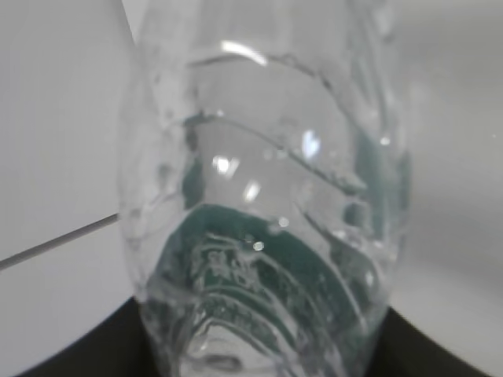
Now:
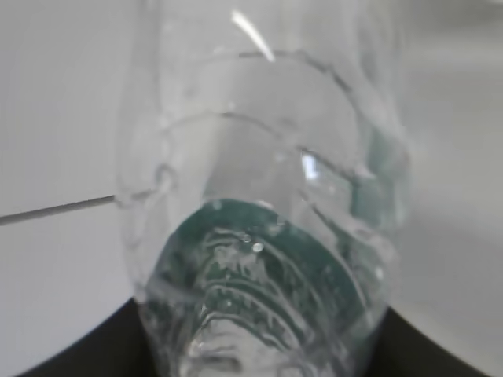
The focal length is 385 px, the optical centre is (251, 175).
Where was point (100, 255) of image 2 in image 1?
[127, 276]
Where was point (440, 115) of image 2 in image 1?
[439, 62]
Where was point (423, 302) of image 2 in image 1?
[461, 267]
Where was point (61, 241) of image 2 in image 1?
[86, 269]
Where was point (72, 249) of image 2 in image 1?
[98, 275]
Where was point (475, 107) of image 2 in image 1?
[475, 45]
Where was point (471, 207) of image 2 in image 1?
[493, 155]
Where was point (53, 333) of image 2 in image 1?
hidden
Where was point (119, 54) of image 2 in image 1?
[105, 73]
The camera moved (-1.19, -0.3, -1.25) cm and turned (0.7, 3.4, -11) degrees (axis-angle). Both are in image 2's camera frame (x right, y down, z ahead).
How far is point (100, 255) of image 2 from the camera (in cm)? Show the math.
In image 1: (127, 276)
Lens distortion: small
With the camera's turn undone = (127, 276) rotated by (-0.7, -3.4, 11) degrees = (83, 255)
Parallax in x = 83 - 100 = -17 px
Pixels from centre = 83 - 251 = -168 px
Depth = (focal length * move right - pixels from centre * move ahead) / parallax = (385 * (-1.19) - (-168) * (-1.25)) / (-17) = (-458.15 - 210) / (-17) = -668.15 / (-17) = 39.3 cm
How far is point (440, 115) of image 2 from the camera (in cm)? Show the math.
In image 1: (439, 62)
Lens distortion: small
With the camera's turn undone = (439, 62) rotated by (-0.7, -3.4, 11) degrees = (428, 105)
Parallax in x = 428 - 440 = -12 px
Pixels from centre = 428 - 251 = 177 px
Depth = (focal length * move right - pixels from centre * move ahead) / parallax = (385 * (-1.19) - 177 * (-1.25)) / (-12) = (-458.15 - (-221.25)) / (-12) = -236.9 / (-12) = 19.7 cm
